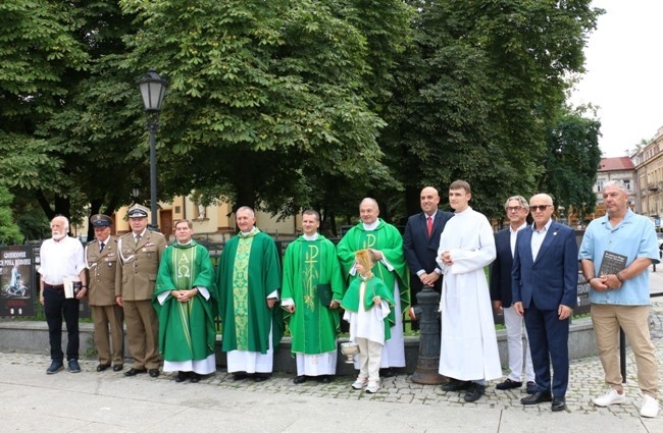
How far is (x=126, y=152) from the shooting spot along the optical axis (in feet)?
52.6

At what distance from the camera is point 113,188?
64.0 feet

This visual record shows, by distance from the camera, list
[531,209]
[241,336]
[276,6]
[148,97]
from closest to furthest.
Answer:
[531,209], [241,336], [148,97], [276,6]

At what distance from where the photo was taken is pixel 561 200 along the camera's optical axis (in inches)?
1642

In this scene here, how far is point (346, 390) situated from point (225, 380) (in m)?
1.57

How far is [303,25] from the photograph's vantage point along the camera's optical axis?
603 inches

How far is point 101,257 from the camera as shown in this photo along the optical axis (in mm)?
7594

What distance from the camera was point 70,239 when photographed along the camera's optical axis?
768 cm

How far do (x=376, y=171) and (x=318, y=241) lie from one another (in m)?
11.9

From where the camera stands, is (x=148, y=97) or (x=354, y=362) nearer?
(x=354, y=362)

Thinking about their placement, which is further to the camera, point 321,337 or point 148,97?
point 148,97

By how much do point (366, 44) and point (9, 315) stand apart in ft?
40.7

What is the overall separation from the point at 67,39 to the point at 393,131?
1134cm

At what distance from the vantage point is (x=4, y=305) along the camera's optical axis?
9.47 meters

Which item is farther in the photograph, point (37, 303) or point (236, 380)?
point (37, 303)

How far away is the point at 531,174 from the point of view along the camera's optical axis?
1028 inches

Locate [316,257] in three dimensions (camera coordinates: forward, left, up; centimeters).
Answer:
(677, 17, -48)

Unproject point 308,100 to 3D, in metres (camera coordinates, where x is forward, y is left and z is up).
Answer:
(14.85, 0.59, 2.99)

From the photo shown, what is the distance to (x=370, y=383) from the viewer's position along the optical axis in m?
6.25

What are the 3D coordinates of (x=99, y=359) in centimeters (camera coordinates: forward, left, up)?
(772, 310, -191)

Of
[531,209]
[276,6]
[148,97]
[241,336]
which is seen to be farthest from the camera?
[276,6]

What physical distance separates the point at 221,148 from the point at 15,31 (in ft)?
18.6

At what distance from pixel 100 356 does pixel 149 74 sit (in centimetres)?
436
